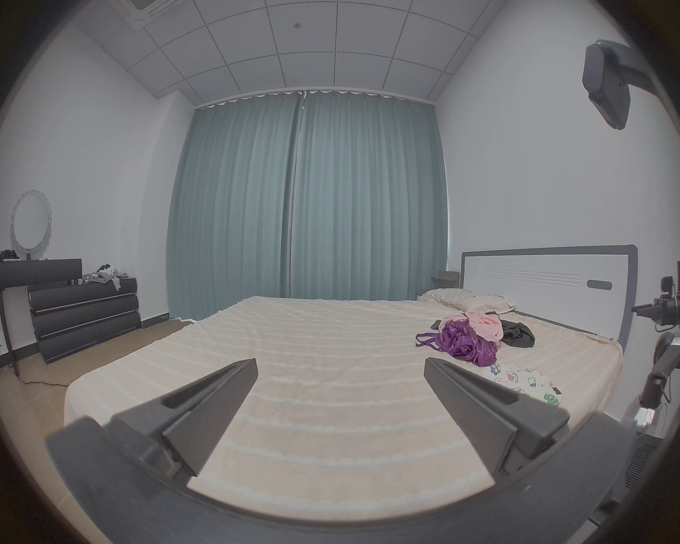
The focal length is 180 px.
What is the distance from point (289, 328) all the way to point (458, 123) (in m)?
2.494

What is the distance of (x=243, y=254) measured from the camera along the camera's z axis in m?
1.745

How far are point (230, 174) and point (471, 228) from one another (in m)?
2.552

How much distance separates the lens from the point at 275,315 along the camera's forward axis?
1.030 m

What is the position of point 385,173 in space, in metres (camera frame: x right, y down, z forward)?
(0.486, -1.049, 1.785)

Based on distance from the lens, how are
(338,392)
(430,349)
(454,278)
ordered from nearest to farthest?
(338,392), (430,349), (454,278)

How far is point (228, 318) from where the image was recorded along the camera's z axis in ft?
2.944

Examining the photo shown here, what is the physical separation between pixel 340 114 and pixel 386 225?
1.441 metres

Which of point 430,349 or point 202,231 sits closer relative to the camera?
point 430,349

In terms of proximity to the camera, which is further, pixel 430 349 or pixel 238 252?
pixel 238 252

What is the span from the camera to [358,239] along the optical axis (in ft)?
5.923

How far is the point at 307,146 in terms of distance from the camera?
68.44 inches

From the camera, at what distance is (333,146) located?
175.3 centimetres

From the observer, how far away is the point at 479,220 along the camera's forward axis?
1.370m

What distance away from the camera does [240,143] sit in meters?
1.692

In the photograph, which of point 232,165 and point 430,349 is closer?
point 430,349

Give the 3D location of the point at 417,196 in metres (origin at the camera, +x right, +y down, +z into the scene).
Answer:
(0.847, -0.821, 1.823)

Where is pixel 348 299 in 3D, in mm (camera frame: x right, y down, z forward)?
(91, 267, 1814)

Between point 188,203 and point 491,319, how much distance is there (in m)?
2.820

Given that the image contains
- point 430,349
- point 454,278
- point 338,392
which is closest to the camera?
point 338,392

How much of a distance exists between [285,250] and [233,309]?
32.96 inches

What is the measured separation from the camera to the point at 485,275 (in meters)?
1.296

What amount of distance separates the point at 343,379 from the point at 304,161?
197.9 centimetres
